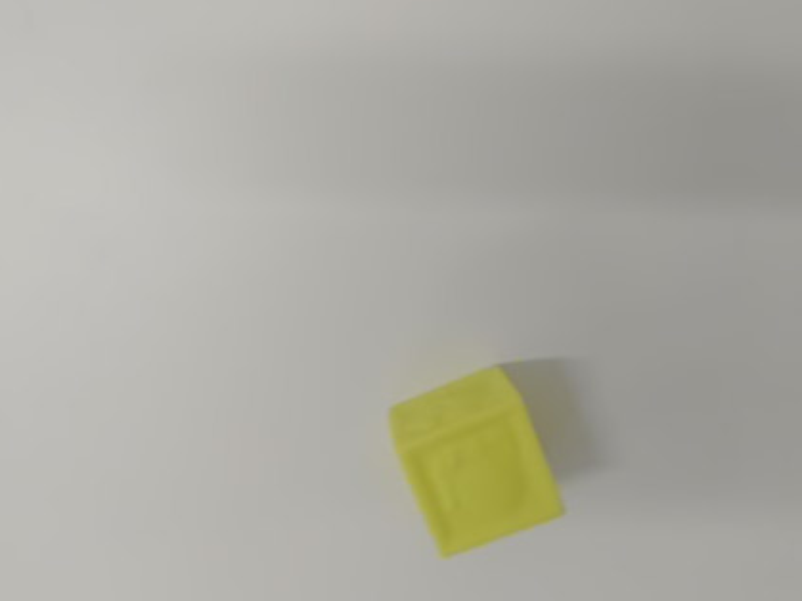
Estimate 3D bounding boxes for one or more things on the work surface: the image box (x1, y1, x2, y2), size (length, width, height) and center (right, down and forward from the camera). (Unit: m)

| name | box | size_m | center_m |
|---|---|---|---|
| yellow cube | [390, 367, 565, 557] | [0.061, 0.054, 0.050] | [0.030, 0.065, 0.413] |

